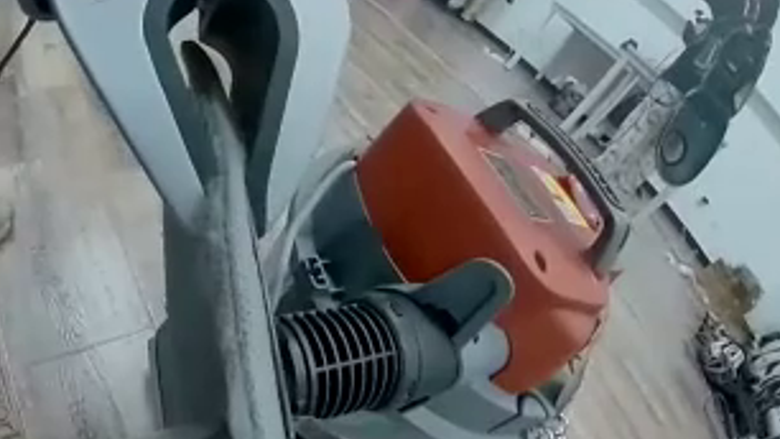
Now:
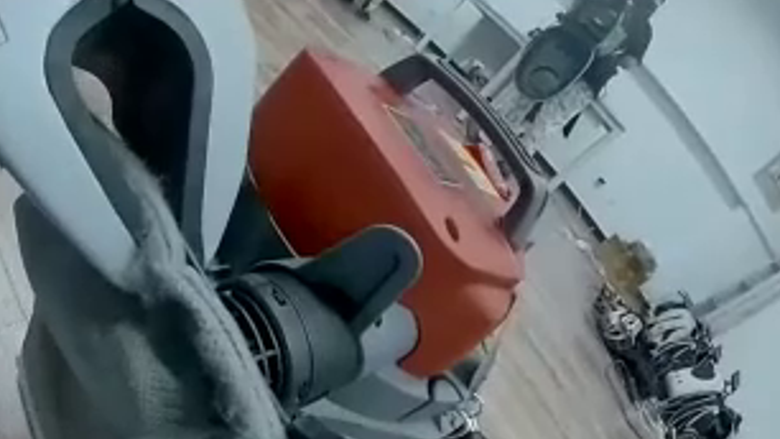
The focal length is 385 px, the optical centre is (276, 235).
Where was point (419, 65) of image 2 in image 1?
[509, 108]
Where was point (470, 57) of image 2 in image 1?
[562, 73]
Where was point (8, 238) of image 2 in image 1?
[139, 254]
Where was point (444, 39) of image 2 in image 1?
[535, 56]
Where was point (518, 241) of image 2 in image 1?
[603, 270]
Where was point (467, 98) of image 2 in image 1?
[552, 137]
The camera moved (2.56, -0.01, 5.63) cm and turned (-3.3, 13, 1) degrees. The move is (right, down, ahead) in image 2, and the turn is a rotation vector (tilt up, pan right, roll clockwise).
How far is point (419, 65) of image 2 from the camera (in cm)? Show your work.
Same point in image 1: (509, 108)
Lens distortion: too large to triangulate
Depth by eye ≈ 24.2 cm
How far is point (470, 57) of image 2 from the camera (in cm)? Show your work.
Same point in image 1: (562, 73)
Lens distortion: too large to triangulate
Depth by eye ≈ 396.9 cm
